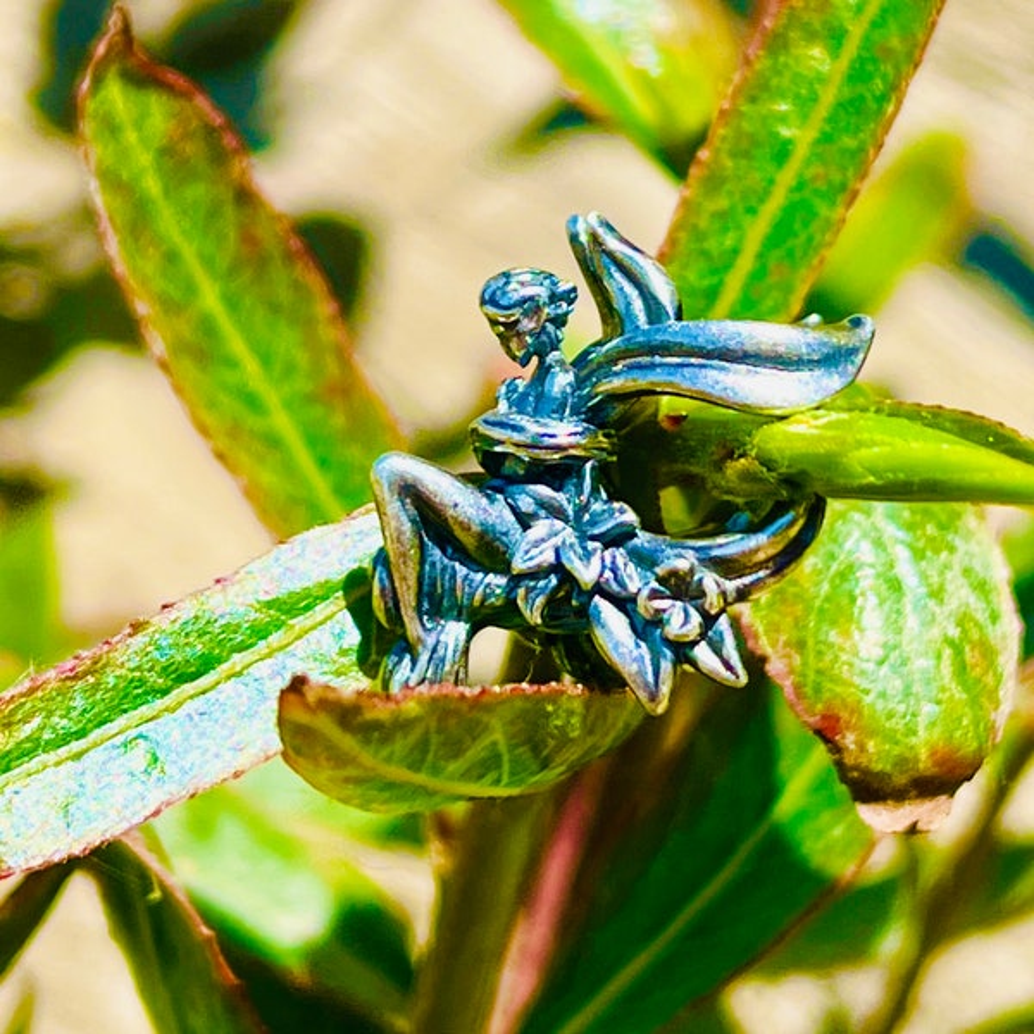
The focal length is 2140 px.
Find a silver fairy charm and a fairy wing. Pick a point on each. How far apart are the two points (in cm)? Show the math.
Silver fairy charm: pixel (566, 497), depth ≈ 8.2 cm
Fairy wing: pixel (728, 364), depth ≈ 7.9 cm
Difference in the image plane ≈ 0.8 cm
Depth difference = 8.2 - 7.9 = 0.3 cm
Distance = √(difference in the image plane² + depth difference²) = √(0.8² + 0.3²) = 0.9 cm
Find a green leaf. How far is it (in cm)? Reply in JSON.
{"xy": [224, 293], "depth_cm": 10.0}
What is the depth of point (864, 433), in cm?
7.7
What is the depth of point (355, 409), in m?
0.104
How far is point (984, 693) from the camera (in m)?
0.087
